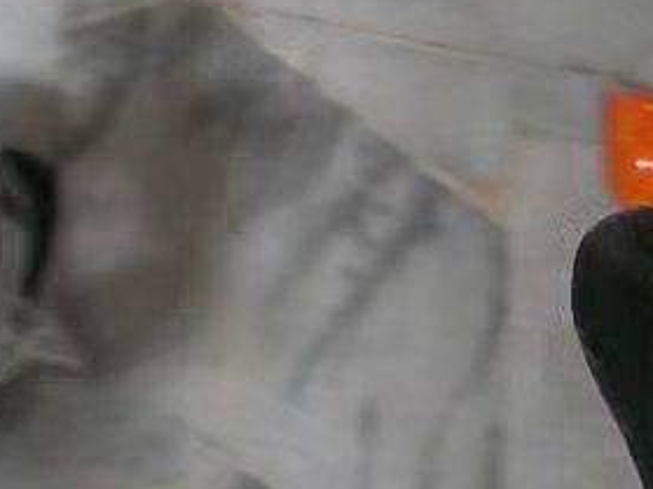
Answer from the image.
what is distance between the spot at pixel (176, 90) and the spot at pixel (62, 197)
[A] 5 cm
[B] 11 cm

[B] 11 cm

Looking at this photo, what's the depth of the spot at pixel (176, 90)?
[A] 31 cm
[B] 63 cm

[B] 63 cm

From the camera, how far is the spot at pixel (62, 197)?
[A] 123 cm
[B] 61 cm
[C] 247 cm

[B] 61 cm

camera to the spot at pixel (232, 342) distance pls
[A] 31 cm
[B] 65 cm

[B] 65 cm

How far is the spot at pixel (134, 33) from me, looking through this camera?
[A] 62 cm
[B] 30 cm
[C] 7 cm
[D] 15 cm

[A] 62 cm

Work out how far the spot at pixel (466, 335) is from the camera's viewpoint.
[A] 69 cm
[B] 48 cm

[A] 69 cm

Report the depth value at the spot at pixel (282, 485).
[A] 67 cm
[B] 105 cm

[A] 67 cm

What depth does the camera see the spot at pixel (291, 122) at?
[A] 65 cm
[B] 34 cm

[A] 65 cm

